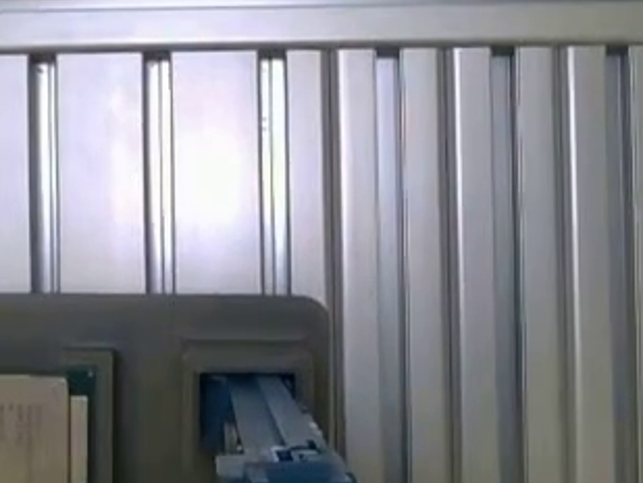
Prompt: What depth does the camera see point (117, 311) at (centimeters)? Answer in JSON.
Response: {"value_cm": 26.5}

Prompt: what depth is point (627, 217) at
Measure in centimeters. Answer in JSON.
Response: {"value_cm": 29.6}

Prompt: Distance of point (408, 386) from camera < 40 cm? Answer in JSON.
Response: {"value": true}

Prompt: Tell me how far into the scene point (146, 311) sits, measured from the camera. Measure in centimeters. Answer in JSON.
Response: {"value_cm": 26.6}

